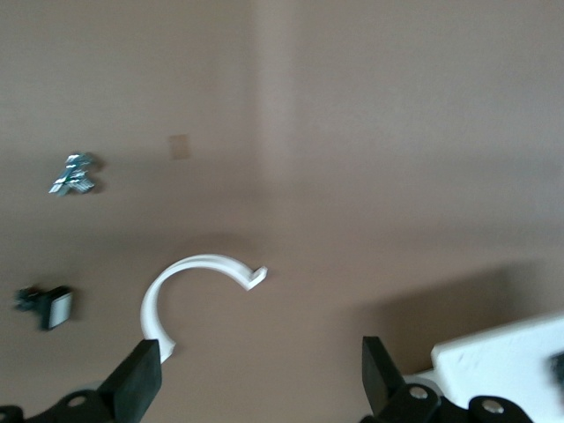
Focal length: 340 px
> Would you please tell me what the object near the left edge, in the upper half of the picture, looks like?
It looks like a small, shiny, silvery metal piece with an irregular shape.
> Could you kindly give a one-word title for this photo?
Workspace
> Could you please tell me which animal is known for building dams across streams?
Beavers are known for building dams across streams.
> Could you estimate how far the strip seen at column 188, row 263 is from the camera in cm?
Roughly 43.8 centimetres
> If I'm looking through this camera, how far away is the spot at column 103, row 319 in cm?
Roughly 46.4 centimetres
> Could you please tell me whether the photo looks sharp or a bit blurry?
A bit blurry
